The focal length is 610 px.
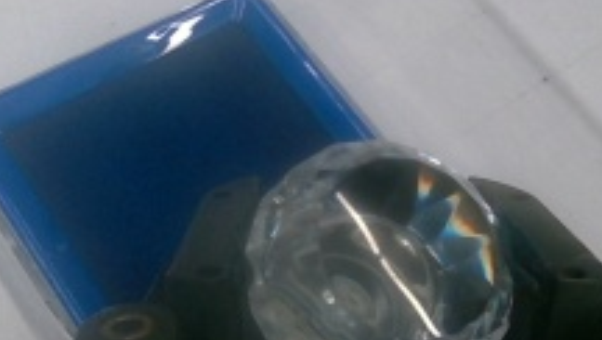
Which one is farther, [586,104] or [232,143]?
[586,104]

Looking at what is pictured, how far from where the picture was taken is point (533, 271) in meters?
0.079

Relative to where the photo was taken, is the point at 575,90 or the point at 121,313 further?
the point at 575,90

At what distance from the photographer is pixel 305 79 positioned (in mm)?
158

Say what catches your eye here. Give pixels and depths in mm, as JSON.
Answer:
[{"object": "faceted crystal knob", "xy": [377, 271], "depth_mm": 81}]

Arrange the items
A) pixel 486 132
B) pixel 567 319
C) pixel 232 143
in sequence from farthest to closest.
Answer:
pixel 486 132 > pixel 232 143 > pixel 567 319

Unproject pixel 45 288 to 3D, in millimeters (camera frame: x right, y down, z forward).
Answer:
(-55, 26, 130)

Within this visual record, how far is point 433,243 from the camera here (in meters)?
0.083

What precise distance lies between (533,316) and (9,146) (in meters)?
0.115

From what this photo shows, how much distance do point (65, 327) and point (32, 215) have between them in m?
0.026

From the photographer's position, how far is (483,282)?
0.081 m

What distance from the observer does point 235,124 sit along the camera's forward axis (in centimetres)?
15.0

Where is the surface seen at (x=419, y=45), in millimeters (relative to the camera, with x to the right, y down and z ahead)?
(37, -38, 190)

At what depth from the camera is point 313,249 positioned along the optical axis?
8.4 cm

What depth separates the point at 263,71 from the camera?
6.23 inches

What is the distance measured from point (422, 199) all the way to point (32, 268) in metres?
0.090

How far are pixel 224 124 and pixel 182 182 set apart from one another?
1.9 cm

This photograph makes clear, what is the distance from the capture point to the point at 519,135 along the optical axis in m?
0.182
